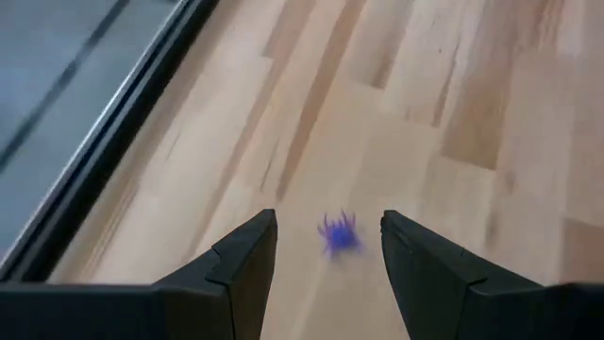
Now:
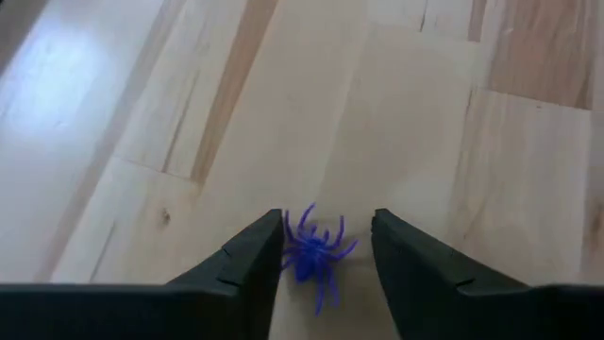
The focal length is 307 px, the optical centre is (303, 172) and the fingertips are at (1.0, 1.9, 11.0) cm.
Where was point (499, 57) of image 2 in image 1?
[448, 136]
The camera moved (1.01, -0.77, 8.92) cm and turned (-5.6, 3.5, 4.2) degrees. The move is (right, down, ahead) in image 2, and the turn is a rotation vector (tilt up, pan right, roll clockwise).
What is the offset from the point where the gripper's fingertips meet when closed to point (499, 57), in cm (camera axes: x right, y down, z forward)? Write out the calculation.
In image 1: (448, 136)
Lens distortion: small
With the camera's turn undone = (448, 136) rotated by (5.6, -3.5, -4.2) degrees = (424, 97)
Disparity in x = 424 - 499 = -75 px
Pixels from centre = 424 - 303 = 121 px
Depth = (focal length · move right - pixels from centre · move ahead) / disparity = (307 · 1.01 - 121 · 8.92) / (-75) = (310.07 - 1079.32) / (-75) = -769.25 / (-75) = 10.3 cm
Right of the camera = (x - centre x) · depth / focal length = (499 - 303) · 10.3 / 307 = 6.6 cm
Down from the camera = (y - centre y) · depth / focal length = (57 - 172) · 10.3 / 307 = -3.9 cm
From the fingertips = (right, down, depth) - fingertips = (6.6, -3.9, 10.3) - (1.0, 1.9, 11.0) = (5.6, -5.8, -0.7) cm
Between the fingers? no
